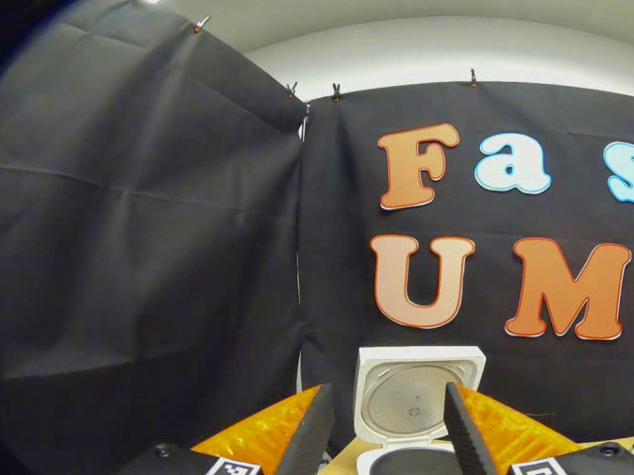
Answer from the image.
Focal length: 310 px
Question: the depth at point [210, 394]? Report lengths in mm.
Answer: 679

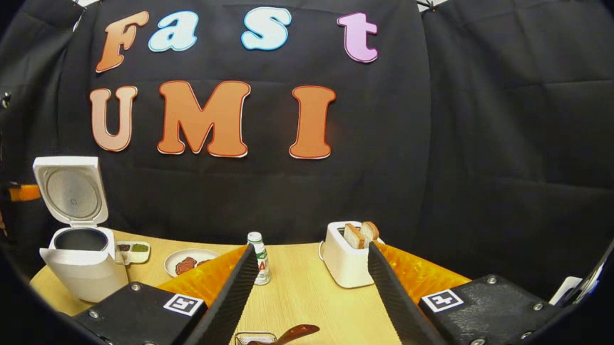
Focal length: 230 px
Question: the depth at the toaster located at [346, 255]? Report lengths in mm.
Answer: 530

